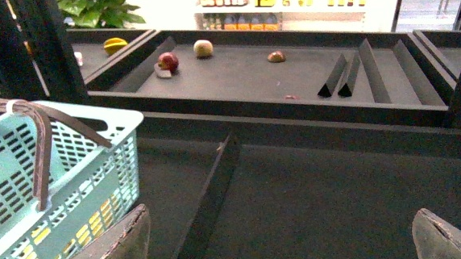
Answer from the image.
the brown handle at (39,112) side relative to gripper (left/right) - left
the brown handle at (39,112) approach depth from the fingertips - 28.1 cm
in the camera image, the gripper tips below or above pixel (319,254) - above
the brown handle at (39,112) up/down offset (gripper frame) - down: 8.9 cm
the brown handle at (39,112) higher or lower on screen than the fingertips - higher
